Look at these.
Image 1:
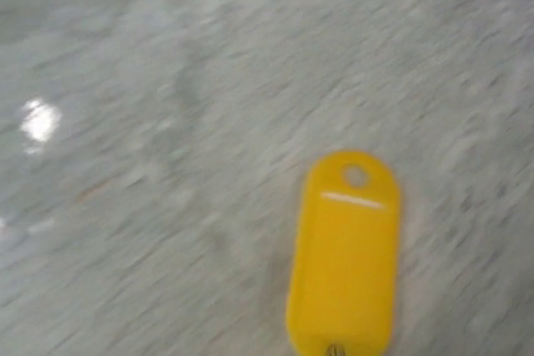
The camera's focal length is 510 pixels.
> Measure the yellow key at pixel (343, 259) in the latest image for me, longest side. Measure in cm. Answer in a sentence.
From one end to the other, the yellow key at pixel (343, 259) in the latest image is roughly 4.1 cm.
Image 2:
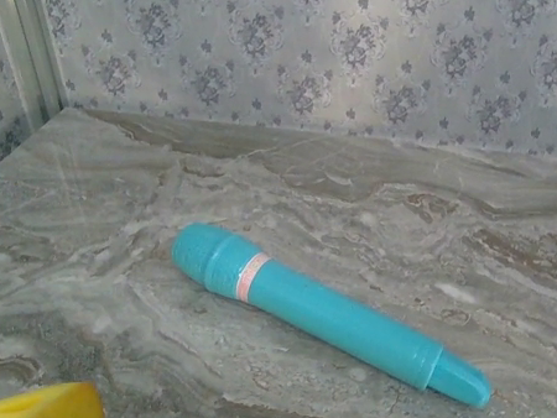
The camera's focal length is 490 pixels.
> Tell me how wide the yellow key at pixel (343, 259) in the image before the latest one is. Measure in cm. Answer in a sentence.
In reality, the yellow key at pixel (343, 259) in the image before the latest one is 2.1 cm wide.
